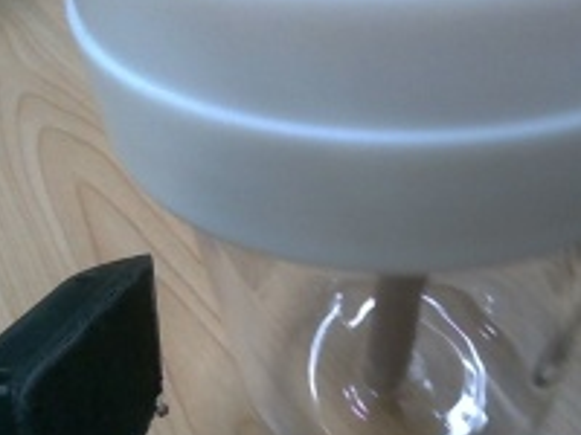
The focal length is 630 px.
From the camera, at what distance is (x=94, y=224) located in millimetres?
204

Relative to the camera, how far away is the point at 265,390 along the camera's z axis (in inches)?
5.88

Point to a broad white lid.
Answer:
[416, 102]

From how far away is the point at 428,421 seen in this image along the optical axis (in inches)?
5.39

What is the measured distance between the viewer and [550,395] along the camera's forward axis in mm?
142

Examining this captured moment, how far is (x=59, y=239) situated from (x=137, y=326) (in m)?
0.126

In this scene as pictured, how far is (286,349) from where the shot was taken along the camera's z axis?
0.509 ft

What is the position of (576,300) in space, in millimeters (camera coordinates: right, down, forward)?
(76, 22, 161)

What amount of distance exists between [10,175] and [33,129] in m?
0.028

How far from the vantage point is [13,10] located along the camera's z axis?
1.060 feet

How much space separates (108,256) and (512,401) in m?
0.121

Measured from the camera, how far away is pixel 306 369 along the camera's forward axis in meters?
0.150

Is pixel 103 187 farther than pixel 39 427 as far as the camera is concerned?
Yes

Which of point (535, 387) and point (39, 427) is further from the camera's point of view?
point (535, 387)

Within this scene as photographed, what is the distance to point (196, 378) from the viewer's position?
6.19 inches

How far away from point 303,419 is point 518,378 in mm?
52

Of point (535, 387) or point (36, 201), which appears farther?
point (36, 201)

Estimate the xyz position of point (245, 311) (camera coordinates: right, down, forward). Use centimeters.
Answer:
(-1.1, 2.5, 16.6)
